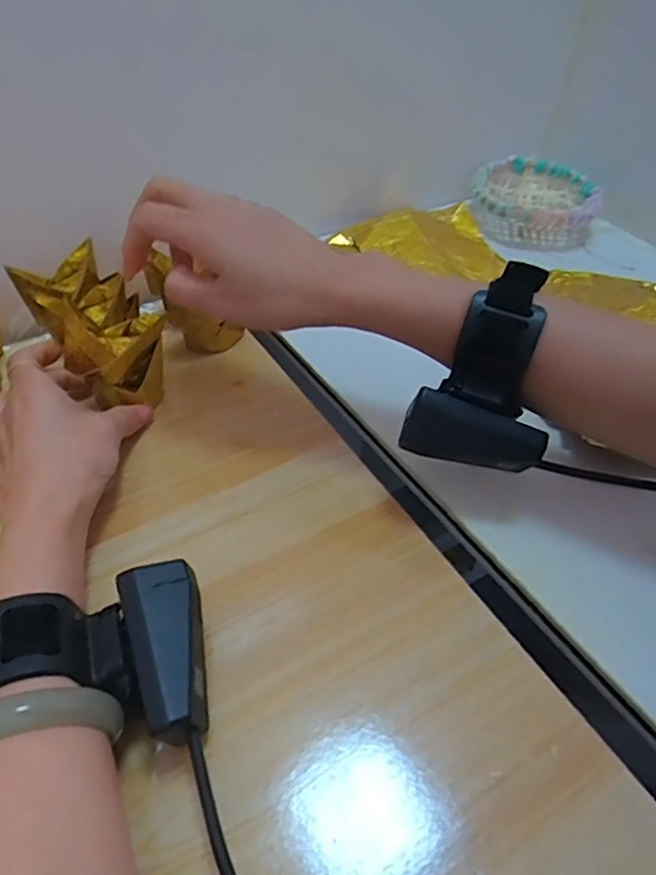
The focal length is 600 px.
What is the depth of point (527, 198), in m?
0.581
